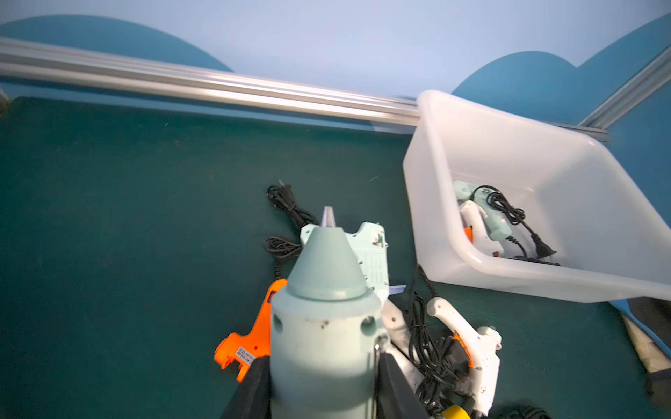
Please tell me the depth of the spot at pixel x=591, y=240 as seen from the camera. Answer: 411 millimetres
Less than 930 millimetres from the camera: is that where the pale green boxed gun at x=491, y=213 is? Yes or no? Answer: yes
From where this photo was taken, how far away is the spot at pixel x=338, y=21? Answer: 347 millimetres
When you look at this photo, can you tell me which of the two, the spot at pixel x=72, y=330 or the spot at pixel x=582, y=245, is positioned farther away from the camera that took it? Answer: the spot at pixel x=582, y=245
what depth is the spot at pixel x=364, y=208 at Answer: 387 millimetres
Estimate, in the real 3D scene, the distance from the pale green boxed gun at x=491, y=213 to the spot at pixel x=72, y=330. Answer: 586 millimetres
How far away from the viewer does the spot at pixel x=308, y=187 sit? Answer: 382 millimetres
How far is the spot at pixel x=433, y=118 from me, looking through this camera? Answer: 339 millimetres
